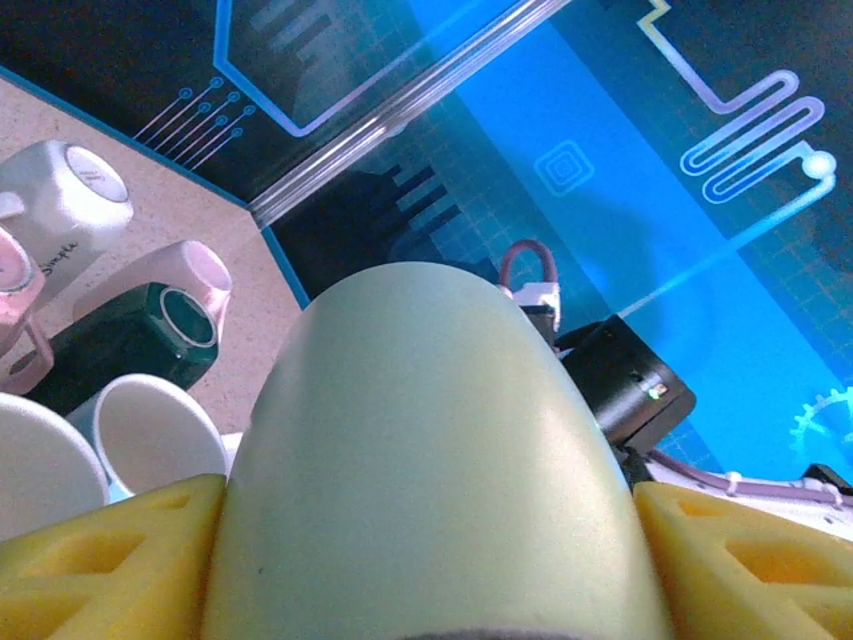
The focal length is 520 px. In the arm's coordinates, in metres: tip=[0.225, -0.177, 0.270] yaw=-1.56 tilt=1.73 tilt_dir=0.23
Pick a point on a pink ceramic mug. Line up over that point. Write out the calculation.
Pink ceramic mug: at (21, 280)
Going straight down, the gripper lands at: (433, 509)
Error right in the image ≈ -0.129 m
Error up in the image ≈ 0.148 m
Image right, in the arm's axes = (cos(yaw), sin(yaw)) = (cos(-1.56), sin(-1.56)) = (0.011, -1.000)
Image up, in the arm's axes = (-sin(yaw), cos(yaw)) = (1.000, 0.011)
Move = error right · image right + error up · image up = -0.129 · (0.011, -1.000) + 0.148 · (1.000, 0.011) = (0.147, 0.131) m
New position = tip + move = (0.225, -0.177) + (0.147, 0.131) = (0.372, -0.046) m
Distance to move = √(0.147² + 0.131²) = 0.197 m
Already lined up (within 0.02 m)? 0.197 ≥ 0.02, so no
